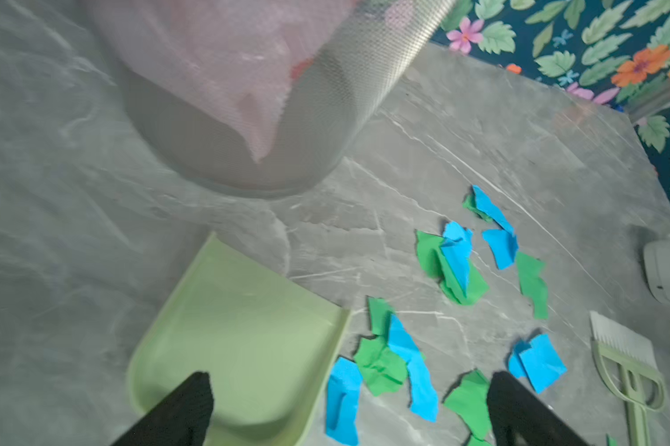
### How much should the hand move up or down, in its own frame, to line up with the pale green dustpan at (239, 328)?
down by 0.083m

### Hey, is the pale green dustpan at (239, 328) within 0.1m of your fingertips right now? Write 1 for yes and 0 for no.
0

